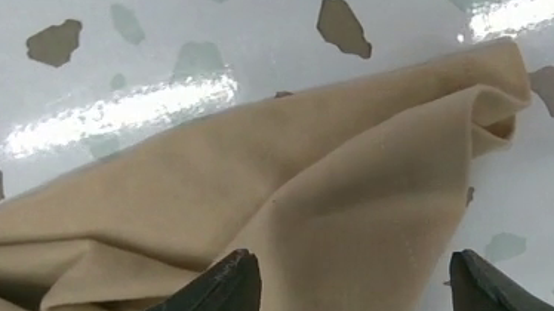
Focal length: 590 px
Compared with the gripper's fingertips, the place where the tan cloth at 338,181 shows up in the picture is higher.
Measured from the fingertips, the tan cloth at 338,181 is 30 millimeters away.
